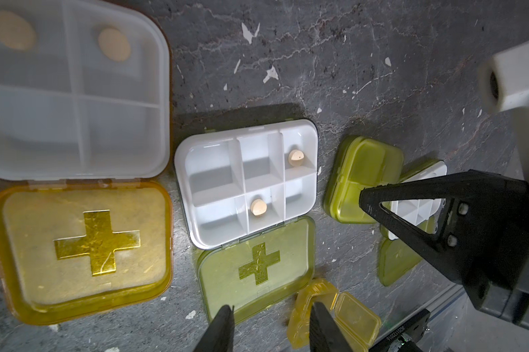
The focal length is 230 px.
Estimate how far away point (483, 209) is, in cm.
12.7
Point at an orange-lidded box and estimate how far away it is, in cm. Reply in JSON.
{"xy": [83, 247], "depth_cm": 11.6}
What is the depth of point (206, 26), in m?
0.115
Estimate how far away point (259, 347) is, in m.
0.219
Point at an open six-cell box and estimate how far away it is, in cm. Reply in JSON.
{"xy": [246, 181], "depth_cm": 13.8}
